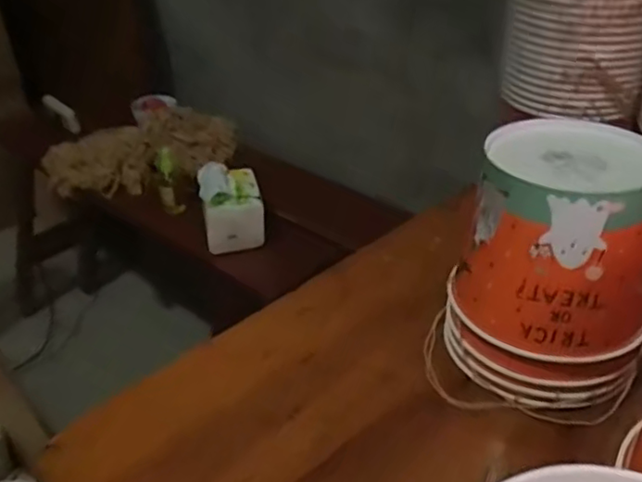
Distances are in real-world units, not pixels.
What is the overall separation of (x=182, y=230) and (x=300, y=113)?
47.5cm

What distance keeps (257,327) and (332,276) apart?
0.363 ft

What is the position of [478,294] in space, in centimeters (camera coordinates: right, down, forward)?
(12.3, 4.2, 48.8)

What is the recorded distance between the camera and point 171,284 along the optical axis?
1682 mm

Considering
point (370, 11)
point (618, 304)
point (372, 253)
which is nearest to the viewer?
point (618, 304)

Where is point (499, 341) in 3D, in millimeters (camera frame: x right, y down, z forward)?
(140, 78, 487)

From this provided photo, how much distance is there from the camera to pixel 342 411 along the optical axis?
0.494 metres

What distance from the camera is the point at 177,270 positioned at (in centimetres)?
168.0

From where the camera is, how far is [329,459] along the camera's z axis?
45.9cm

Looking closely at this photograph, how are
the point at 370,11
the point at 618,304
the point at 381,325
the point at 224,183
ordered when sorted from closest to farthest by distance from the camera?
the point at 618,304, the point at 381,325, the point at 224,183, the point at 370,11

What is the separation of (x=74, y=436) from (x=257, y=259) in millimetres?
630

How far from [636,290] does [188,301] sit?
4.647 ft

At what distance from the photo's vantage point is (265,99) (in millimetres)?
1496

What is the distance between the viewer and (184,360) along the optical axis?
55.8 centimetres

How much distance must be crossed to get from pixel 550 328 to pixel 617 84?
0.290m

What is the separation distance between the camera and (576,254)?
427mm

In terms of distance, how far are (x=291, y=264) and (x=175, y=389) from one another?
2.074ft

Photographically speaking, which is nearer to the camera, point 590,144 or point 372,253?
point 590,144

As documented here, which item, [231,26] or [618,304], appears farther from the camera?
[231,26]

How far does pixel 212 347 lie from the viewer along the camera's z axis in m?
0.565

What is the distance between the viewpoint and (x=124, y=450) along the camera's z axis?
0.471m

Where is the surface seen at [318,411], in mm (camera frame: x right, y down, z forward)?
(-2, 135, 500)
